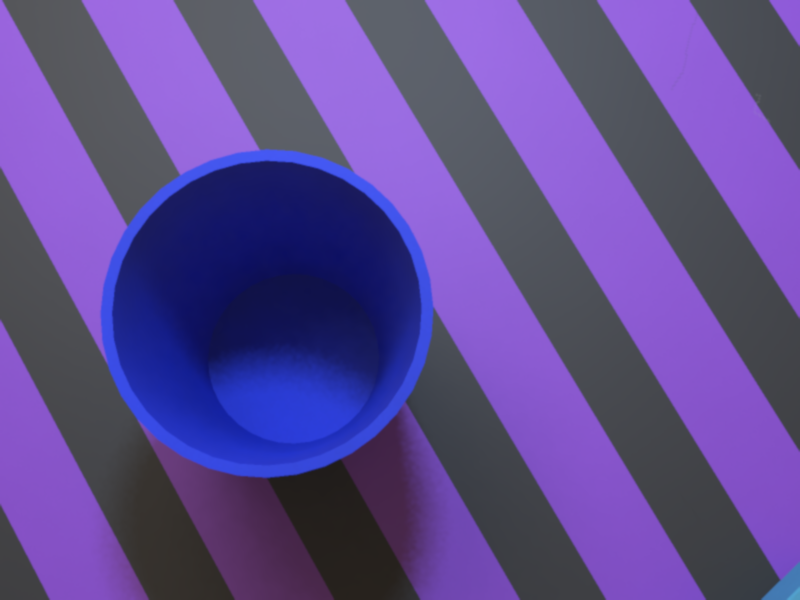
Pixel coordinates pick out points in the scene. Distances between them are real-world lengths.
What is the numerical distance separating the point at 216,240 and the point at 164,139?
7.1 cm

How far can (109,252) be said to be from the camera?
0.463m

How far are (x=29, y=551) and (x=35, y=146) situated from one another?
13.1 centimetres

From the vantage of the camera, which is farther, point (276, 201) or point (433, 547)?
point (433, 547)

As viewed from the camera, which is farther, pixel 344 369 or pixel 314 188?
pixel 344 369

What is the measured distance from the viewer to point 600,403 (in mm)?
453

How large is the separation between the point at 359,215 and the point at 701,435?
0.139 meters

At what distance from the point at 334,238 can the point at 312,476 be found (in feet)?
0.264

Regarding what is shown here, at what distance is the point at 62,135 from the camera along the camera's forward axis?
0.471m

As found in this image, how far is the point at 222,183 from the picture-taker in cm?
38.4

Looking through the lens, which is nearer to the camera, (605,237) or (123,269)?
(123,269)

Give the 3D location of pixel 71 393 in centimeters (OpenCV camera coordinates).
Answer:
(-10.5, 3.0, 45.5)

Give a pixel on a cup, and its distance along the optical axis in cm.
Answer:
(266, 313), 45.5 cm

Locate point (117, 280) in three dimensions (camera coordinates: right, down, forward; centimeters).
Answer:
(-7.3, -0.5, 37.1)

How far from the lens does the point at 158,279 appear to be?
0.398 m

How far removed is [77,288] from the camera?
0.461m

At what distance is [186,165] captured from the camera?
0.469 metres

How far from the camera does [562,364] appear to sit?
17.94 inches
